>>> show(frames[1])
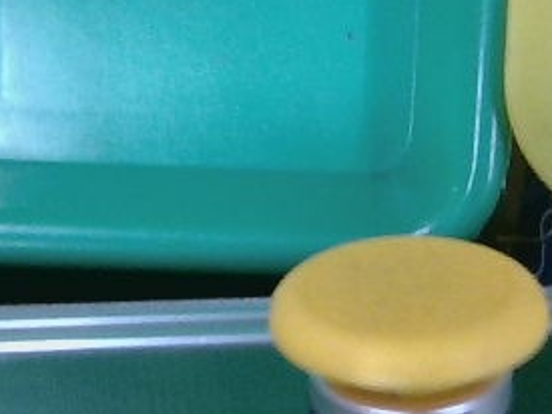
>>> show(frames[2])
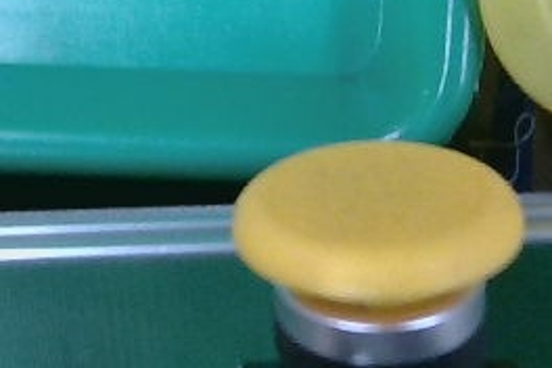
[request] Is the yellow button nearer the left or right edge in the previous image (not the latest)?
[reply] Right
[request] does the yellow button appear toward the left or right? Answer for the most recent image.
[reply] Right
